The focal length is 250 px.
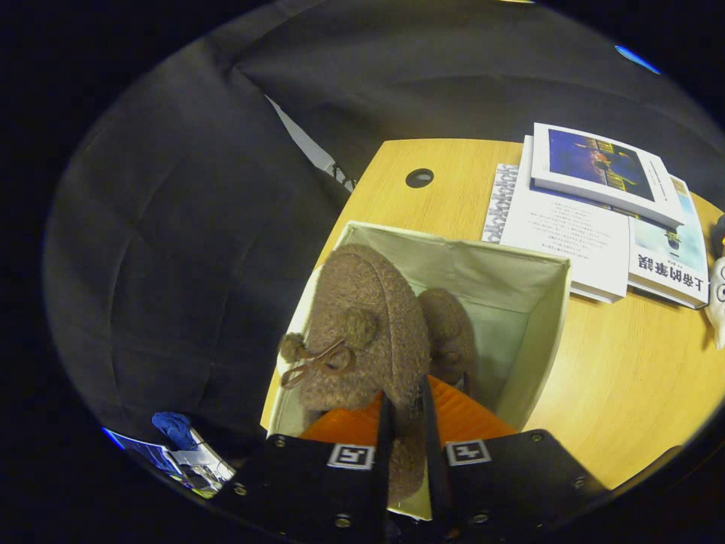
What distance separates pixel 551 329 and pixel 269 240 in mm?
736

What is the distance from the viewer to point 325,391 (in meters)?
0.117

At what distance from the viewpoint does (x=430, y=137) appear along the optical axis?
1.749ft

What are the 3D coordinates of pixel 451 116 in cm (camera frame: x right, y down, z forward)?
(18.4, -41.9, 44.1)

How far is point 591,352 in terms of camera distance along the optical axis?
195 millimetres

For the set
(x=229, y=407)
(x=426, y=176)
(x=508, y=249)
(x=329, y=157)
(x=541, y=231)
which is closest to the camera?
(x=508, y=249)

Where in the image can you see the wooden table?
(631, 378)

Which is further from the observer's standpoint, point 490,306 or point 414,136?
point 414,136

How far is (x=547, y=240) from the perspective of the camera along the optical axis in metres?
0.224

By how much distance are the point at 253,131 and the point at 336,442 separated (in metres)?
0.787

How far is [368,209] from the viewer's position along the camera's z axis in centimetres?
49.4

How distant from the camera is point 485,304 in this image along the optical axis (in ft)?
0.939

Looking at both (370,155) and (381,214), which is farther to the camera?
(370,155)

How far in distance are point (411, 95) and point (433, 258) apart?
1.633 ft

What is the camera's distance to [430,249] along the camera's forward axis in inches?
8.40

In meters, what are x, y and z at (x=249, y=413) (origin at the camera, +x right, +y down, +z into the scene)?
(-0.454, 0.585, 0.713)

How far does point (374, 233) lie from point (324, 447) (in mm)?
203

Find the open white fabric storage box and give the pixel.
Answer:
(541, 317)

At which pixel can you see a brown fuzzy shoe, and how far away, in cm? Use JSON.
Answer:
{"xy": [363, 332], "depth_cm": 13.1}

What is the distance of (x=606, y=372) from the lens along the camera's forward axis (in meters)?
0.170
